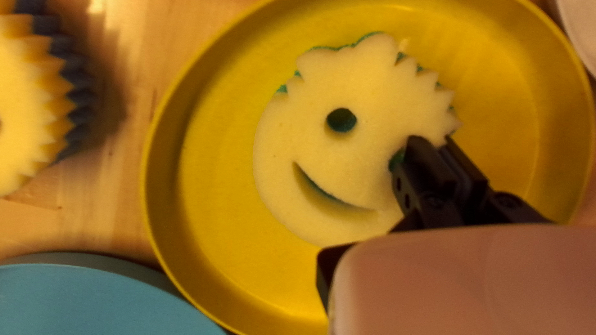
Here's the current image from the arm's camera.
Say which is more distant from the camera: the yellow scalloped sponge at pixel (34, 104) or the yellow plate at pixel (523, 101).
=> yellow plate
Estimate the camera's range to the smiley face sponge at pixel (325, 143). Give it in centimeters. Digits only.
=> 15.5
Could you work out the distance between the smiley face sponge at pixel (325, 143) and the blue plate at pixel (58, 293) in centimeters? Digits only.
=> 22.3
